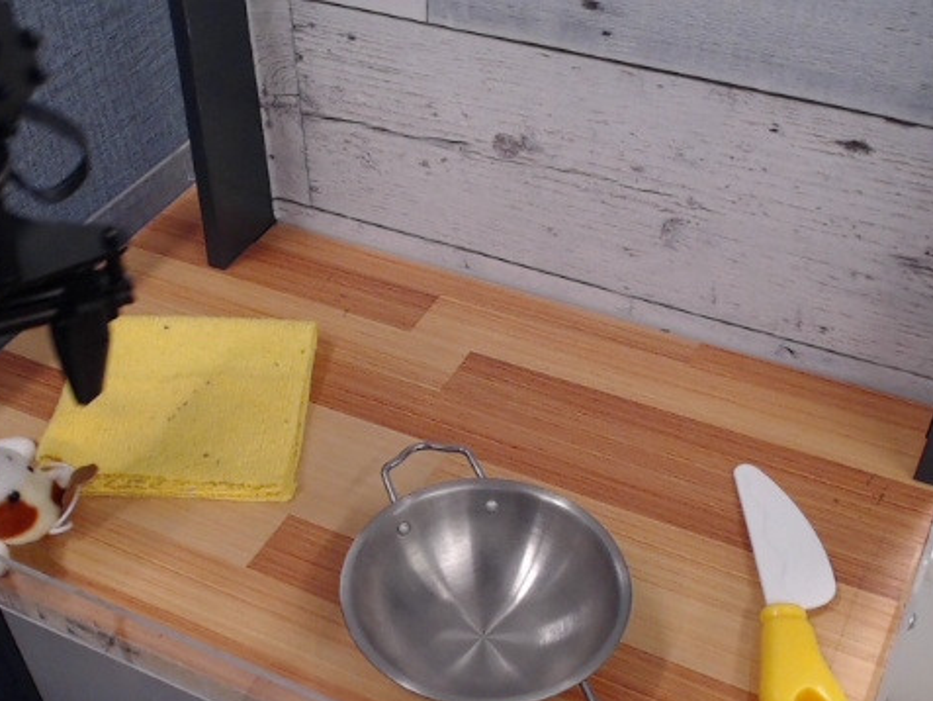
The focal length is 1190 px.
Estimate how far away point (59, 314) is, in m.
0.411
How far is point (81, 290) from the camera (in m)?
0.405
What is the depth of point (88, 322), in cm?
40.7
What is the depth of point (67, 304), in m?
0.406
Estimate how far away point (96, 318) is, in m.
0.407
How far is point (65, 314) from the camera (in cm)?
40.3
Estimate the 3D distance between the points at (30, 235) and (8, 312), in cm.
2.7
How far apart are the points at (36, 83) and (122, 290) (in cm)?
8.1
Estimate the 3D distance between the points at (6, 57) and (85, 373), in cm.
12.4
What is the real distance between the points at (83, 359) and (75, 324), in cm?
1.8
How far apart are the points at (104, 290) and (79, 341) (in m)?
0.020
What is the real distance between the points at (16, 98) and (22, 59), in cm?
1.1
